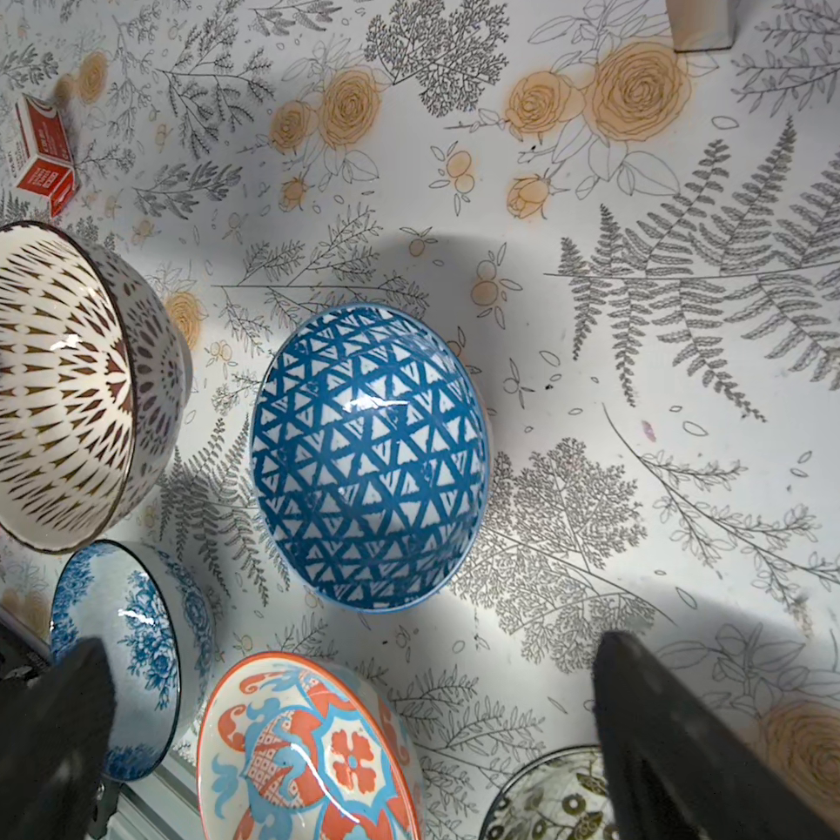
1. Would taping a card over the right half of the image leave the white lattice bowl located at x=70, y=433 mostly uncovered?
yes
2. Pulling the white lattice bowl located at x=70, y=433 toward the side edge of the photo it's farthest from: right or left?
right
